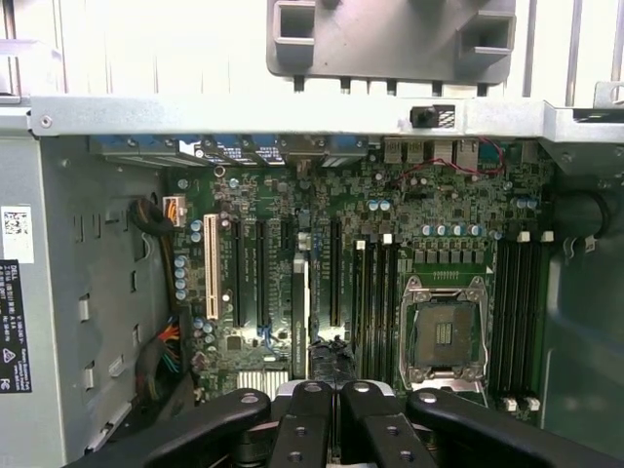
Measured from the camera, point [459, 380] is 0.333 metres away.
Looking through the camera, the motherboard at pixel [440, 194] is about 0.321 metres away.
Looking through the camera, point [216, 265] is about 0.311 metres away.
